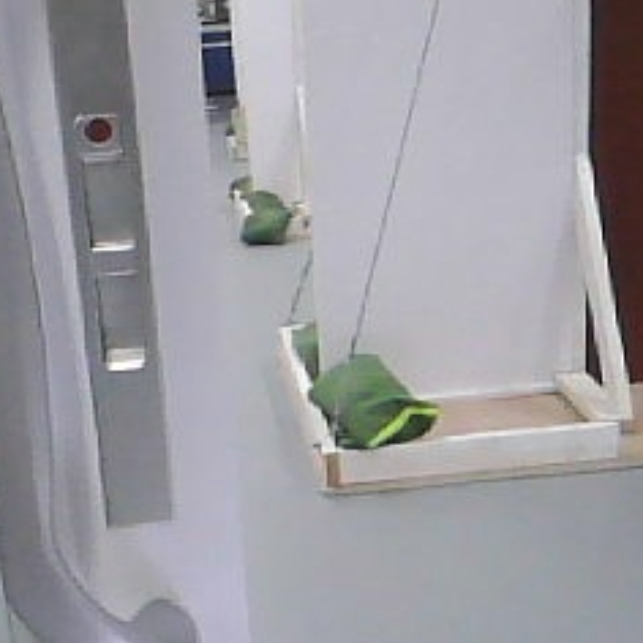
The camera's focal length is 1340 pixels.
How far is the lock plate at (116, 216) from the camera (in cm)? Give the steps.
True size ≈ 2.5 cm
Opposite edges: (76, 221), (143, 214)
Apparent size = √((143 − 76)² + (221 − 214)²) = 67 px
Depth = focal length × true size / apparent size = 1340 × 2.5 / 67 = 50.0 cm
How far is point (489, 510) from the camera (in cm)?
277.6
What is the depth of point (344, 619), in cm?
236.3
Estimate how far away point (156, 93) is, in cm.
47.3
